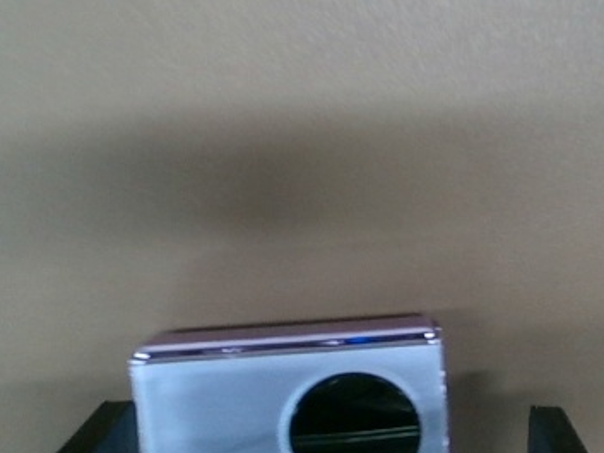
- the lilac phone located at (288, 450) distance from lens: 16.0 centimeters
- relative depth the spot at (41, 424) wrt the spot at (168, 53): 2.7 centimeters
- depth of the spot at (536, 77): 15.1 centimeters
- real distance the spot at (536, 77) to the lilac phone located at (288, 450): 10.5 centimeters
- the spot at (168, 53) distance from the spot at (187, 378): 7.5 centimeters
